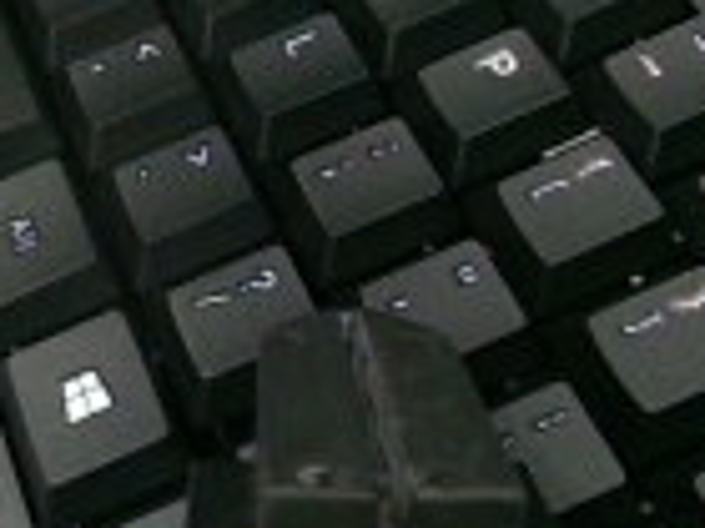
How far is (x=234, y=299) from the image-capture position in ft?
0.40

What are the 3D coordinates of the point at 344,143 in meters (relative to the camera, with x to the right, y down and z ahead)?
(-0.001, -0.014, 0.129)

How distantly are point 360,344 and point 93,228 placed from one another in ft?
0.17

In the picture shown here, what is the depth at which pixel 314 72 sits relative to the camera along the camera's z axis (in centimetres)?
13.5

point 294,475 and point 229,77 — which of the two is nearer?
point 294,475

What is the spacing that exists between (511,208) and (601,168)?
0.44 inches

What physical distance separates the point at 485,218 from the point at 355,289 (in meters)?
0.02

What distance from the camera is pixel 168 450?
0.11 meters

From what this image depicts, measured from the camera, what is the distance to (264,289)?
0.12 meters

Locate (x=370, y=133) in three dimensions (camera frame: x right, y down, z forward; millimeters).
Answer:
(2, -15, 130)

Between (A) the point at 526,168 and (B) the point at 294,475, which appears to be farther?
(A) the point at 526,168

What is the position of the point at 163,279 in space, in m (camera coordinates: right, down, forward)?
(-0.022, 0.002, 0.124)

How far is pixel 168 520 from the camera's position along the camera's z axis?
0.355 ft

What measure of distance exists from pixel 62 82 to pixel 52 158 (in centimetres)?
1.2

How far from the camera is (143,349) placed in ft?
0.40

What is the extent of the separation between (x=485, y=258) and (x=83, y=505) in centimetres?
5.0

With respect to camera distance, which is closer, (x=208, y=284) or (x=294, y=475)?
(x=294, y=475)

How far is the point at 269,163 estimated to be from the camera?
0.13 metres

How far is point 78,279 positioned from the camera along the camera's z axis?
124 millimetres

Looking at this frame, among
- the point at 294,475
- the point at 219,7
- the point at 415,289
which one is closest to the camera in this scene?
the point at 294,475

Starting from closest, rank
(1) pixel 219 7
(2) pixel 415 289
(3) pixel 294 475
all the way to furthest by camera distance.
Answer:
(3) pixel 294 475
(2) pixel 415 289
(1) pixel 219 7

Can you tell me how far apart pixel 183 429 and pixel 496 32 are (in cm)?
6.4

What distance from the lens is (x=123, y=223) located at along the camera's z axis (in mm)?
129
